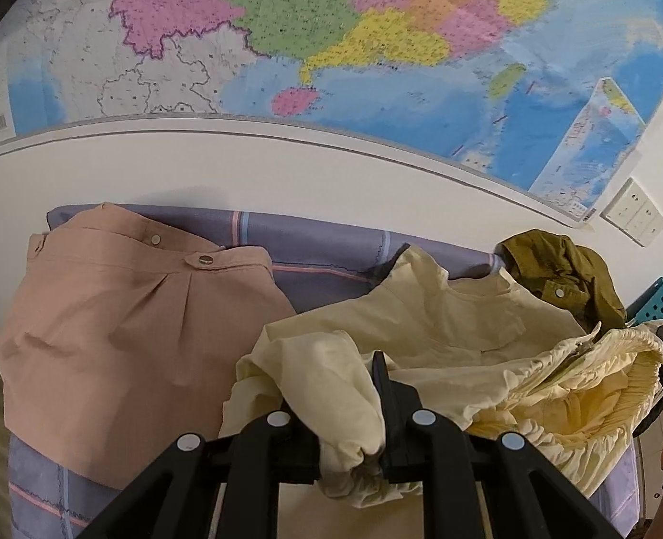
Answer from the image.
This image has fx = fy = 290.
Q: For this image, is pixel 210,435 less than 300 mm away from the camera? Write 1 for yes and 0 for no.
A: 1
Q: How far is pixel 373,225 beyond the wall map at 347,41 as seen from the camera?
A: 151 mm
Q: Give me the direct distance from the wall map at 347,41 to the pale yellow garment at 447,328.
A: 277 mm
Q: What is the Euclidean distance between pixel 373,225 and the lilac-sheeted bed at 318,252?
A: 68 mm
Q: I'd like to know the distance between the pink garment at 122,324 and pixel 210,435.
A: 112 mm
Q: The pale yellow garment at 447,328: more than 500 mm from the lens or not? Write 1 for yes and 0 for no.
A: 0
Q: Guess how far the lilac-sheeted bed at 318,252 is from the lens.
A: 326 mm
